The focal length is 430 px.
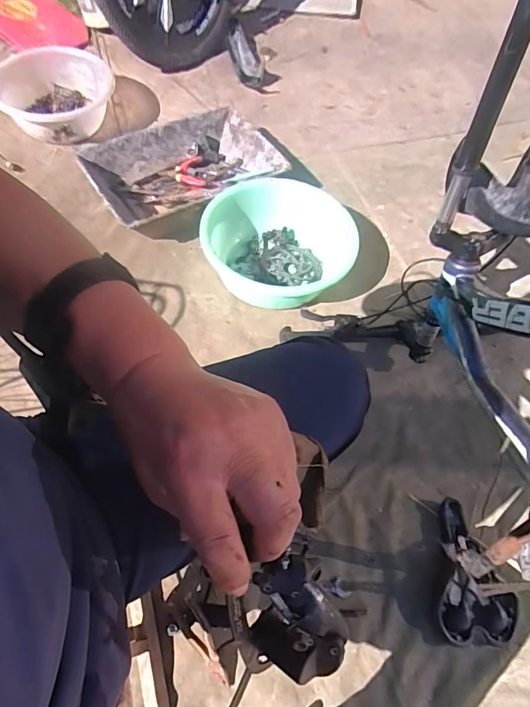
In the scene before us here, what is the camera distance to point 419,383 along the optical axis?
95.9 cm

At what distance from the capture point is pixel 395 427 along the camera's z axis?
2.973 ft

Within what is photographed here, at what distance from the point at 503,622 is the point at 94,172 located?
52.56 inches

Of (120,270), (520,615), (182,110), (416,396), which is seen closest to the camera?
(120,270)

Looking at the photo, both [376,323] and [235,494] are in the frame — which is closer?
[235,494]

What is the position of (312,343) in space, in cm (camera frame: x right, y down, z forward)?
(4.4, -0.6, 43.6)

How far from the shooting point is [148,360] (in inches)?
10.00

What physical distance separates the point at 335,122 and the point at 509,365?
0.871 meters

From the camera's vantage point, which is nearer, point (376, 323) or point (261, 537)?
point (261, 537)

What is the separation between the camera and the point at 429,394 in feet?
3.116

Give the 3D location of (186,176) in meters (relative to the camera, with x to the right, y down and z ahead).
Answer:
(-0.226, -0.474, 1.253)

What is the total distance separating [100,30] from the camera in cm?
161.7

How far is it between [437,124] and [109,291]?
1315 mm

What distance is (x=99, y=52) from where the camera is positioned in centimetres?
166.9

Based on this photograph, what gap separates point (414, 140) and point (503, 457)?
0.912 metres

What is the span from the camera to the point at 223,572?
7.49 inches

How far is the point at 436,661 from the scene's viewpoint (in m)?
0.676

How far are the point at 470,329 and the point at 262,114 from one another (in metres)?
0.952

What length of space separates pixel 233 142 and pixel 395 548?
1132mm

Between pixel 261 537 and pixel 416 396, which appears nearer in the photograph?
pixel 261 537

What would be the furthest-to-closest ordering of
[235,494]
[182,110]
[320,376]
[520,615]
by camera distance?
[182,110]
[520,615]
[320,376]
[235,494]

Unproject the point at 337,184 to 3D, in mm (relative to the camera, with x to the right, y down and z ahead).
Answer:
(190, -452, 1295)

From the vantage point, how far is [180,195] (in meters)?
1.220
